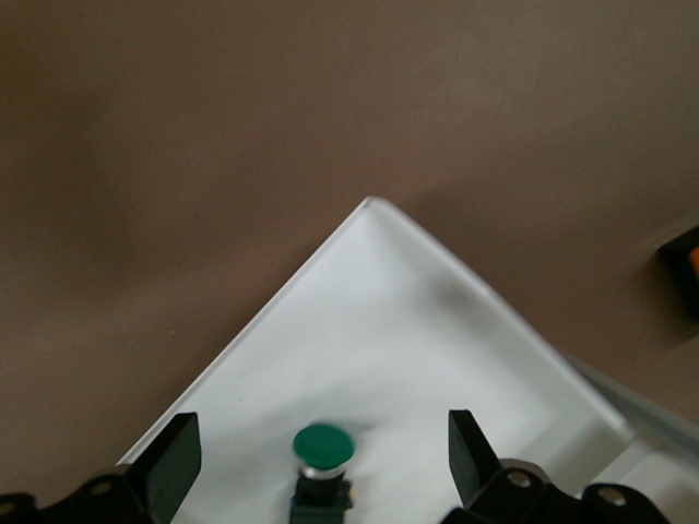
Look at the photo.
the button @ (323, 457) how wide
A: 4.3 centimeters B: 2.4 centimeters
A
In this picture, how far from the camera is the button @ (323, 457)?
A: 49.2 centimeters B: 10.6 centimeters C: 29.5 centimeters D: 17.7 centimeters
C
